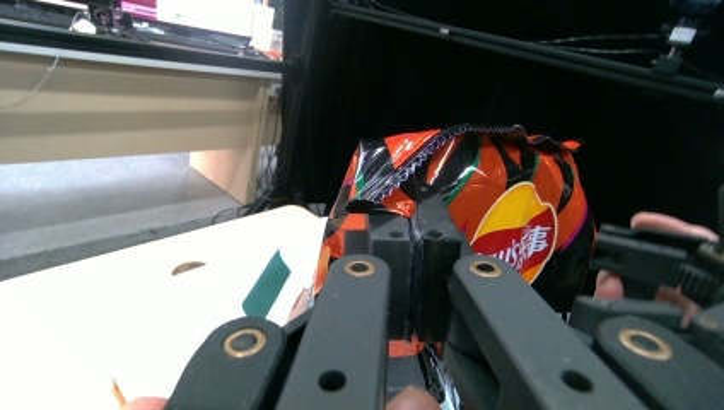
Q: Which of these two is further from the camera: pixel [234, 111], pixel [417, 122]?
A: pixel [234, 111]
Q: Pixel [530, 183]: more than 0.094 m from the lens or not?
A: Yes.
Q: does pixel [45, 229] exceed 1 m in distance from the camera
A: Yes.
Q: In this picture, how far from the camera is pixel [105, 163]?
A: The camera is 2.03 m from pixel [105, 163].
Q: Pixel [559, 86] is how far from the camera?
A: I'd estimate 1.02 m.
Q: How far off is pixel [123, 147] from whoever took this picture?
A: It's 1.40 m away.
